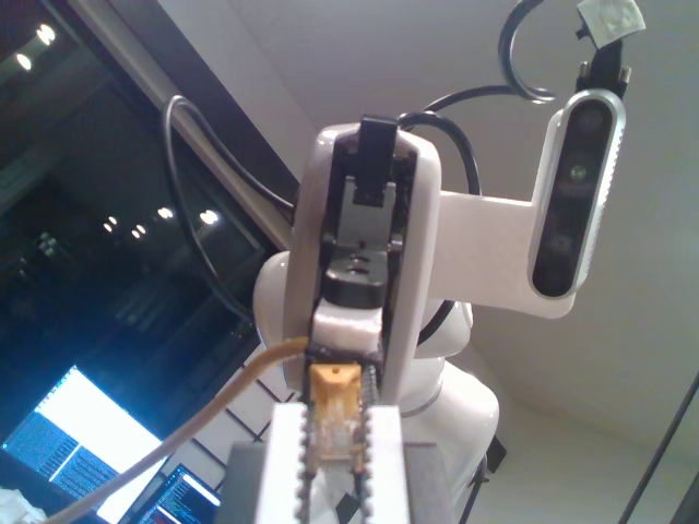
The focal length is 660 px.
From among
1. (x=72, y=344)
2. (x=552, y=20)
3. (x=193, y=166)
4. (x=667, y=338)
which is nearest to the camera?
(x=552, y=20)

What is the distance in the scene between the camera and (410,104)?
2300 millimetres

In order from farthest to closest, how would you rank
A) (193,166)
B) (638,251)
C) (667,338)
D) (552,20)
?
(193,166) → (667,338) → (638,251) → (552,20)

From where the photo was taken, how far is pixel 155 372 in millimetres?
2875

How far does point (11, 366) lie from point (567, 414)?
2552 millimetres

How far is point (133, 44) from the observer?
2.623m

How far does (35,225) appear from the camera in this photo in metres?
2.676

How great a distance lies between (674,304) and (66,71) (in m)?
2.462

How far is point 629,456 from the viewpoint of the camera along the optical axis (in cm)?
310.1

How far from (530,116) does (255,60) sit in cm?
114.5

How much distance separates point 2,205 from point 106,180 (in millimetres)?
410

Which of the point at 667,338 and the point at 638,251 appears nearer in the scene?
the point at 638,251

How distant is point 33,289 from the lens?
2664 millimetres

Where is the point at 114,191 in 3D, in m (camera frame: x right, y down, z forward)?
(-1.006, -0.321, 2.850)

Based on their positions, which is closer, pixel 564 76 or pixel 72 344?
pixel 564 76

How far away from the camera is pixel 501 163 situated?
2.232 meters

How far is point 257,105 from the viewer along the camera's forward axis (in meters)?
2.603

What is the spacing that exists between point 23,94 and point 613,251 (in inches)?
90.03

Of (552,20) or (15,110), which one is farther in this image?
(15,110)

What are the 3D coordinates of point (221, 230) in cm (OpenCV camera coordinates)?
(-61.3, -17.1, 315.2)

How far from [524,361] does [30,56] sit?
254.9cm

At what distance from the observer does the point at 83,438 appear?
186.5cm

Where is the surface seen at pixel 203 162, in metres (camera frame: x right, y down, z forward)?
(-0.665, -0.475, 3.022)
